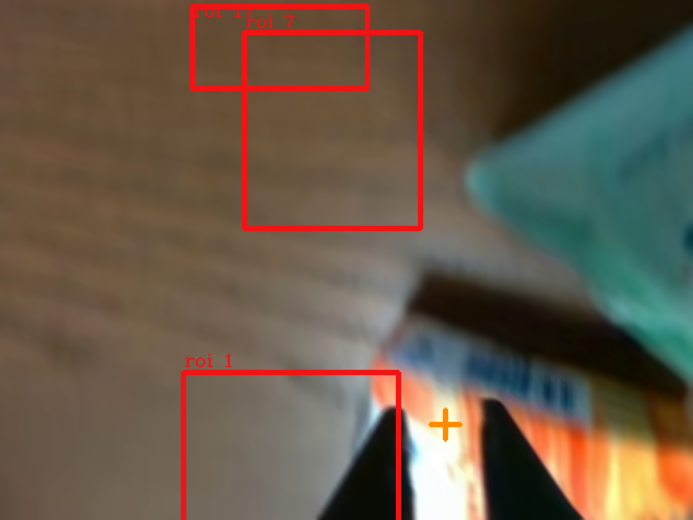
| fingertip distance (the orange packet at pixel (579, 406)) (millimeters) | 39 |
